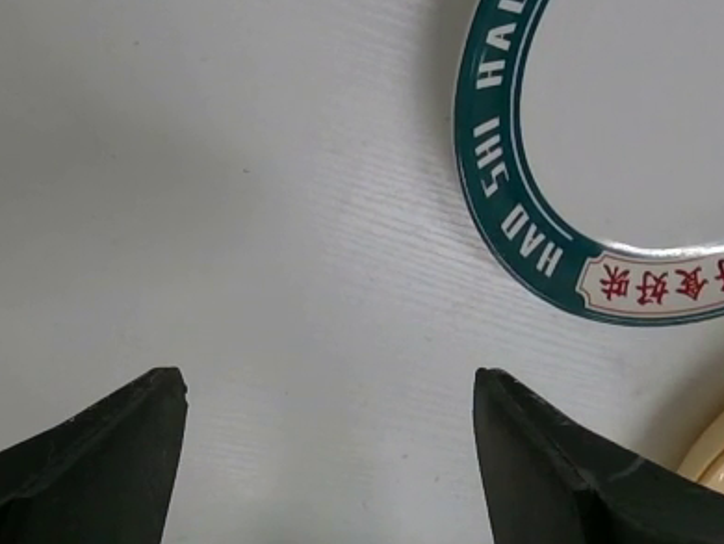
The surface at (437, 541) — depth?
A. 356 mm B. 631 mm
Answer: A
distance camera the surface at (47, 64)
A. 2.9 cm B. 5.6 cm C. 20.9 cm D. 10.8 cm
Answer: C
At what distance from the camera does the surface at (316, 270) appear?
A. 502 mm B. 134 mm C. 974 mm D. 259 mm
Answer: D
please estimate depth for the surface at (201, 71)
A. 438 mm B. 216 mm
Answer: B
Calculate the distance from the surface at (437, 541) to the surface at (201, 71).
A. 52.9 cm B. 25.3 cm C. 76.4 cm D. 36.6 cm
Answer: B
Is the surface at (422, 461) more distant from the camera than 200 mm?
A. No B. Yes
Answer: B
